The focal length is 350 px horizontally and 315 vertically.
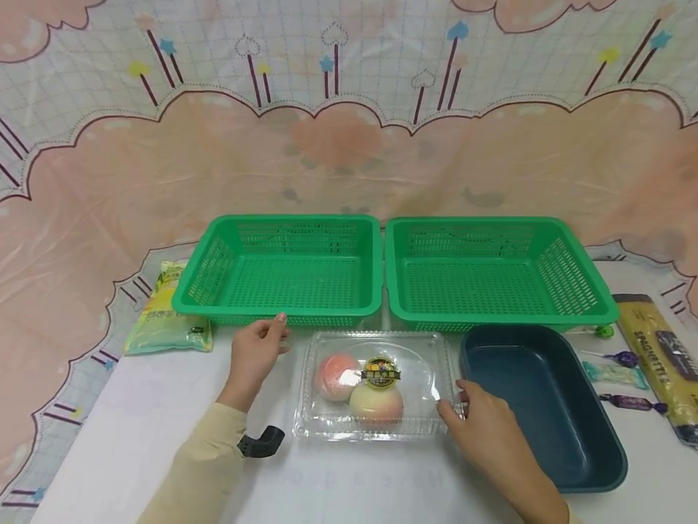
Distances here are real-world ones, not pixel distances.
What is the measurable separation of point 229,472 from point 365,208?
1.676 ft

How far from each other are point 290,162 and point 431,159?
0.799ft

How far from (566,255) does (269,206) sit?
574 millimetres

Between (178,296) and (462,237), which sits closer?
(178,296)

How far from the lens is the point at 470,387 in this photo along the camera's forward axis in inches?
17.73

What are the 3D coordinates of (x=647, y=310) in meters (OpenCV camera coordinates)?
(0.517, 0.093, 0.606)

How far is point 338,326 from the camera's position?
638 millimetres

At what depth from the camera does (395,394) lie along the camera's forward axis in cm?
49.1

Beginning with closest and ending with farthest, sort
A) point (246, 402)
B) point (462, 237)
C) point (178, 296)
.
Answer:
point (246, 402), point (178, 296), point (462, 237)

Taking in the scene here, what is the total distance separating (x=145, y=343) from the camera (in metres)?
0.61

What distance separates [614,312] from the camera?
0.53 metres

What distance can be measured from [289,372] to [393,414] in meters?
0.19

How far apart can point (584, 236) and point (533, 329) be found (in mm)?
256

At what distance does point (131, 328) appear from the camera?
2.098ft

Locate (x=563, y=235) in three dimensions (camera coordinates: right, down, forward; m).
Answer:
(0.400, -0.054, 0.653)

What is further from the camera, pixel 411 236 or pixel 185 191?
pixel 411 236

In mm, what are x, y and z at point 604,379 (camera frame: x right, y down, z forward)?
(401, 204, 549)

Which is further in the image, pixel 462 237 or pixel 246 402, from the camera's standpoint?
pixel 462 237

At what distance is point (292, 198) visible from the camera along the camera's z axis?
2.268 feet

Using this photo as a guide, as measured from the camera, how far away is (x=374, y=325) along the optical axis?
648mm

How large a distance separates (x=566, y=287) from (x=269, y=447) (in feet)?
1.85

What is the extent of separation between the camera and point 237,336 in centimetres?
50.4

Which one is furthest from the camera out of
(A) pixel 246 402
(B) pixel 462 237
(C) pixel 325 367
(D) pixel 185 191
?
(B) pixel 462 237
